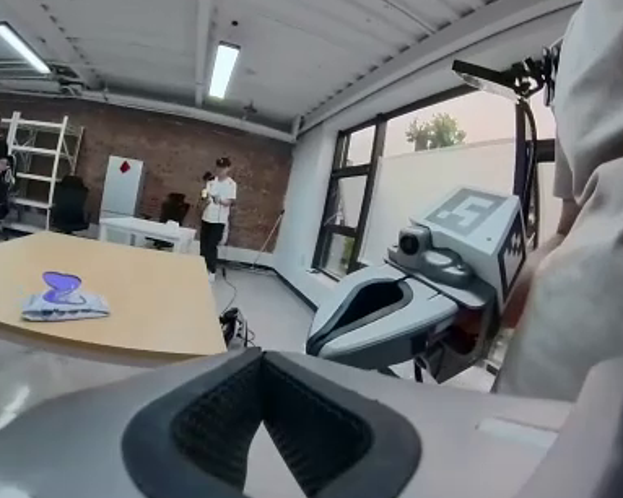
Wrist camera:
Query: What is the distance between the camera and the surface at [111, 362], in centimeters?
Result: 46.5
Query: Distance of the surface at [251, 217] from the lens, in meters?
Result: 5.022
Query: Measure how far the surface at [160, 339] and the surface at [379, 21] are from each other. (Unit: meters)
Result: 2.932
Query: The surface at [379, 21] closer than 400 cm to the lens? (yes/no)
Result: Yes.
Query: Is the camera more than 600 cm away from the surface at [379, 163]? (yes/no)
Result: No.
